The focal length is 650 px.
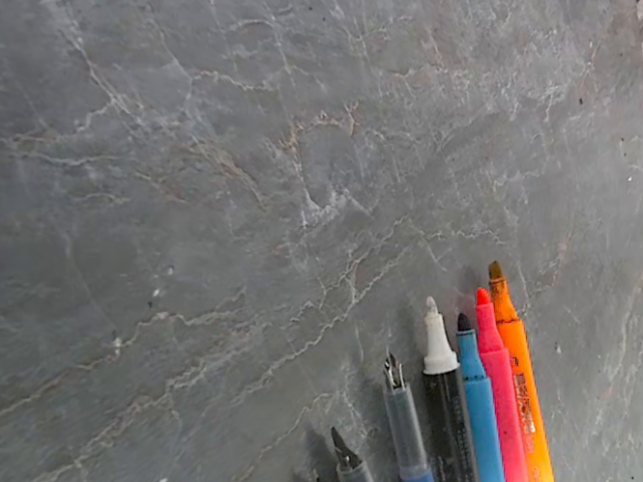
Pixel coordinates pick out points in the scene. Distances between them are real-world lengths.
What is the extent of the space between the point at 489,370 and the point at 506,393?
0.013 meters

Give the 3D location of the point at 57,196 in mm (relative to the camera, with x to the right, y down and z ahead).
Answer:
(-57, -9, 151)

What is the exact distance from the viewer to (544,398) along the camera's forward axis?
320mm

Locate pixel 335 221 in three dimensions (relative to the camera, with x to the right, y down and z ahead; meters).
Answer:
(0.006, -0.005, 0.219)

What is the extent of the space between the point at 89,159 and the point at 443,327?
0.153 metres

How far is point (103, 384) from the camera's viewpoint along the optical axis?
0.152m

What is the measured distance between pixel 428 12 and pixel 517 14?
9.6 centimetres

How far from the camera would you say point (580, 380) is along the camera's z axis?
358 mm

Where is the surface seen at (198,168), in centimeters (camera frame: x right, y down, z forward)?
(-3.2, -1.8, 18.0)

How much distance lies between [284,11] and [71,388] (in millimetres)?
127

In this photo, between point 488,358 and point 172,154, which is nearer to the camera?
point 172,154

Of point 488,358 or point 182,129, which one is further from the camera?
point 488,358

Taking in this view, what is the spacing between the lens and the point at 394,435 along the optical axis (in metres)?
0.218

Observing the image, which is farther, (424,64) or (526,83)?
(526,83)

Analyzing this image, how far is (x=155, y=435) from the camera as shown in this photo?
0.159 m

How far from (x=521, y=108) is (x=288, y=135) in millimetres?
182

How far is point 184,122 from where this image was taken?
0.588 ft

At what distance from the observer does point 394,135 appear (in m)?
0.251

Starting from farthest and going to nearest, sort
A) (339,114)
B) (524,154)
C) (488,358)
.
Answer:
(524,154) > (488,358) > (339,114)

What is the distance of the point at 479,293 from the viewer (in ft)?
0.887

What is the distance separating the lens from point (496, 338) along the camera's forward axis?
266 millimetres

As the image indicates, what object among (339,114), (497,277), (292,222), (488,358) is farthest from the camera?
(497,277)

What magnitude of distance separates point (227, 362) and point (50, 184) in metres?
0.061
